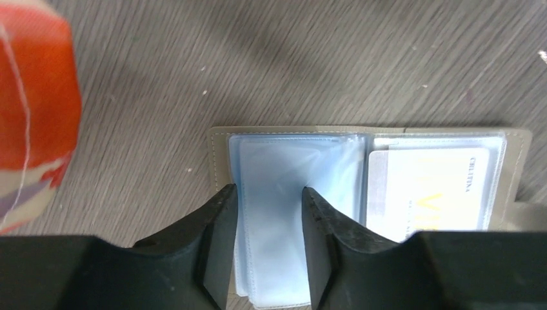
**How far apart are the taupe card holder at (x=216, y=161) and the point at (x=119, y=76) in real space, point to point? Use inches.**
~2.6 inches

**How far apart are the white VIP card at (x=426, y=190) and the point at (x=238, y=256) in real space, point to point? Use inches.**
~4.3 inches

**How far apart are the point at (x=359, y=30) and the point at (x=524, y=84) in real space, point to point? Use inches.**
~3.3 inches

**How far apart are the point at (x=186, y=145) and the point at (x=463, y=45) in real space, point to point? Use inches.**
~5.8 inches

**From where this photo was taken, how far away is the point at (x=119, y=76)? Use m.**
0.145 meters from the camera.

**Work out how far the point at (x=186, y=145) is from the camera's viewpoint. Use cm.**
Roughly 15.4 centimeters.

